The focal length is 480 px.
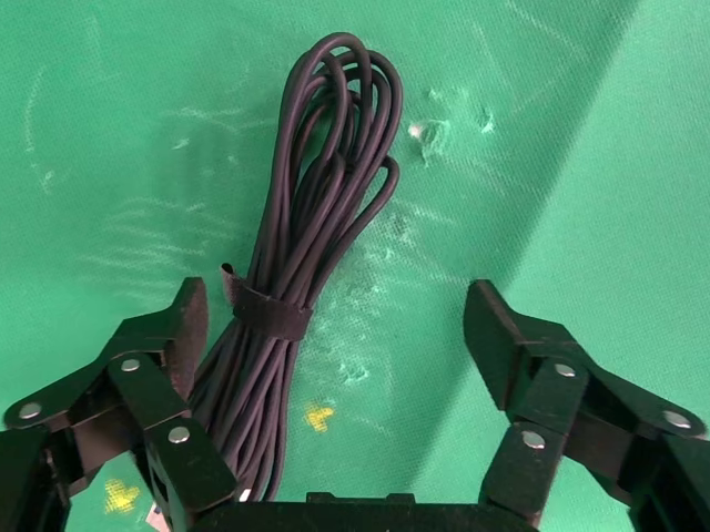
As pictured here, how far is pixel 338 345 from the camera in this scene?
0.187 metres

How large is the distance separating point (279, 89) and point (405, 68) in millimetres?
45

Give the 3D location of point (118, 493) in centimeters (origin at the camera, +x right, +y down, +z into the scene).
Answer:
(-9.4, 9.1, 18.2)

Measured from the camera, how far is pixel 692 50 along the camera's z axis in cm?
19.0

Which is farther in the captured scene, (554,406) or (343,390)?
(343,390)

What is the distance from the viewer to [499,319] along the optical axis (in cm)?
13.8

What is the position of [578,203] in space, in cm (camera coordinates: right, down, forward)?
(8.5, -2.4, 19.2)

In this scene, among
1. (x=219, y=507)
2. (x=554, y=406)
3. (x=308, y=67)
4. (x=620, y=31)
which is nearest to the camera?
(x=219, y=507)

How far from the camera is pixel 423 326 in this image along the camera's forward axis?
19.1 centimetres

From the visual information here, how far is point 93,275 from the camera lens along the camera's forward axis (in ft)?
0.548

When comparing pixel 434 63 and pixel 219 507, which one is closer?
pixel 219 507

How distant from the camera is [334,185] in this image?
0.509ft

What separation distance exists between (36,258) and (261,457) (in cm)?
10.8

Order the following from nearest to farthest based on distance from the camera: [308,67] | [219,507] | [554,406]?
[219,507]
[554,406]
[308,67]

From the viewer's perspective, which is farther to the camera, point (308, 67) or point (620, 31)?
point (620, 31)

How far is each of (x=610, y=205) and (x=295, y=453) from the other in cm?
15.7

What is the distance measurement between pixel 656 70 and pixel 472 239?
0.091 meters

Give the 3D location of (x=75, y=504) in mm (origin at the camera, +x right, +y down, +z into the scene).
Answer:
(-110, 95, 179)

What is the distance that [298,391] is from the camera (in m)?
0.187

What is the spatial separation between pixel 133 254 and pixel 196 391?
55mm

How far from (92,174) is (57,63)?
38 mm

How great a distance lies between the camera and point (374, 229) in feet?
0.595

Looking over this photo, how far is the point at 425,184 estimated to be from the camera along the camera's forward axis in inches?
7.16
